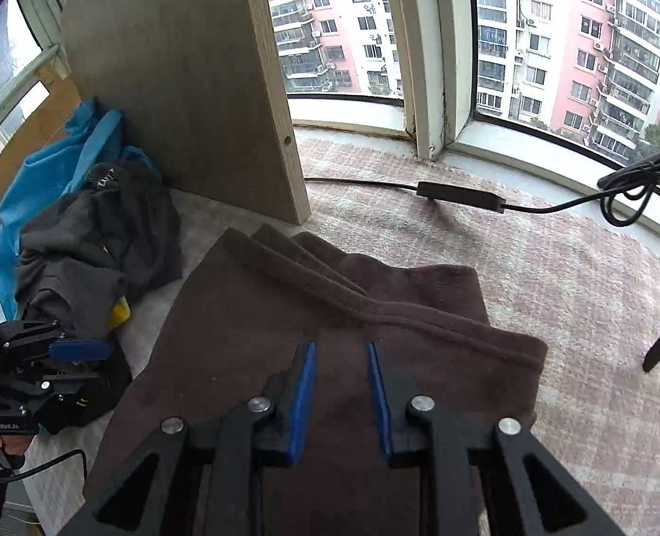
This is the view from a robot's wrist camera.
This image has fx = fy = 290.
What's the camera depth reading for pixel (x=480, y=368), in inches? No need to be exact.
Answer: 6 inches
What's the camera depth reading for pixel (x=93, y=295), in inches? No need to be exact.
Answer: 7 inches
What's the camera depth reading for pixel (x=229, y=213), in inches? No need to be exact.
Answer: 11 inches
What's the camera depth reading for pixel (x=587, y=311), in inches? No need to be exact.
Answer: 6 inches
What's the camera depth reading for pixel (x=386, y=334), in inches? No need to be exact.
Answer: 7 inches
